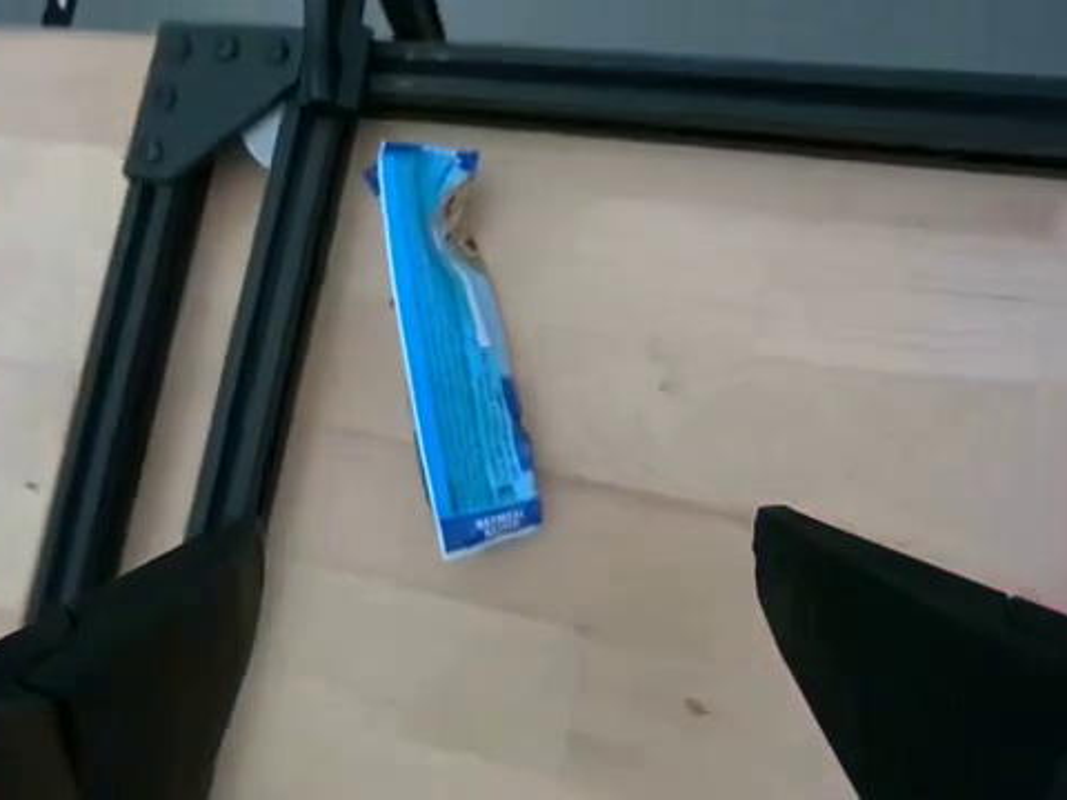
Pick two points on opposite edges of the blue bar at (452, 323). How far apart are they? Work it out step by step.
True size ≈ 12.8 cm
Edges: (421, 145), (491, 546)
Apparent size = √((491 - 421)² + (546 - 145)²) = 407 px
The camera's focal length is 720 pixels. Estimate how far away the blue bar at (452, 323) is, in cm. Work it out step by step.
Distance from the camera = focal length × true size / apparent size = 720 × 12.8 / 407 = 22.6 cm
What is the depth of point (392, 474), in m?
0.24
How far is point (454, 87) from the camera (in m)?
0.24
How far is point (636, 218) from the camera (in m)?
0.23
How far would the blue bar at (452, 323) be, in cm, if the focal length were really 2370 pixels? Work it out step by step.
Distance from the camera = focal length × true size / apparent size = 2370 × 12.8 / 407 = 74.5 cm
